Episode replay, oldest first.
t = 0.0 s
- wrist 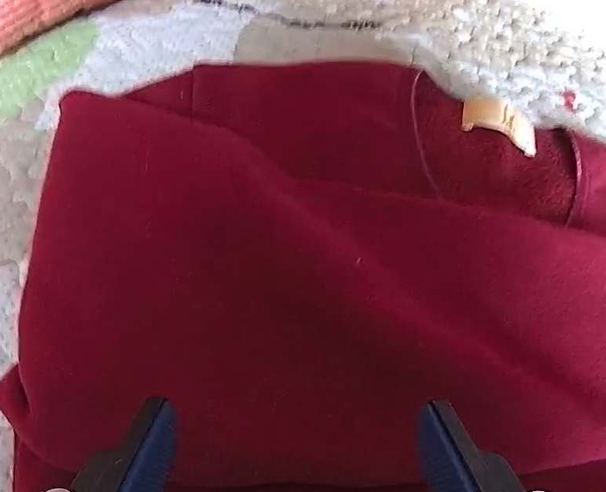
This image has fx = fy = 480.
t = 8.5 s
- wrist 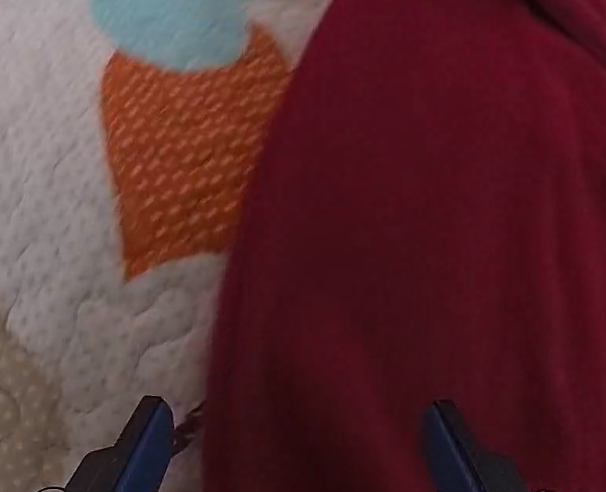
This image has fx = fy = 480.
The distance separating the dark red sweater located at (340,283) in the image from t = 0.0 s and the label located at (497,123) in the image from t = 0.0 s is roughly 11.9 cm.
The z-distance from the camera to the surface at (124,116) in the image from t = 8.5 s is 14.2 cm.
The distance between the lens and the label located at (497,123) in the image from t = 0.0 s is 20.8 cm.
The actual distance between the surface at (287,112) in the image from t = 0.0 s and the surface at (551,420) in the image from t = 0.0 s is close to 15.5 cm.
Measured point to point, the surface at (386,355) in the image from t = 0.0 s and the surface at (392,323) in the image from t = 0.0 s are 1.1 cm apart.
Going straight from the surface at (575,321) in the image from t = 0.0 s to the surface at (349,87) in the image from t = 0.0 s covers 13.6 cm.
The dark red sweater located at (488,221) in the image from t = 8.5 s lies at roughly 17.0 cm from the camera.
